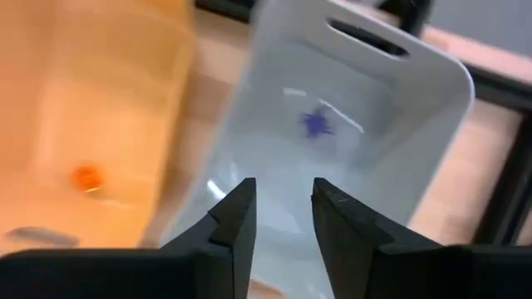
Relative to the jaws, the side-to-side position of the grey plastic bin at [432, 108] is 10.8 centimetres to the right.
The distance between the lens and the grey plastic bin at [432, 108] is 18.8 centimetres.
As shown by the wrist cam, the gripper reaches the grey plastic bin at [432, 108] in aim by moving up.
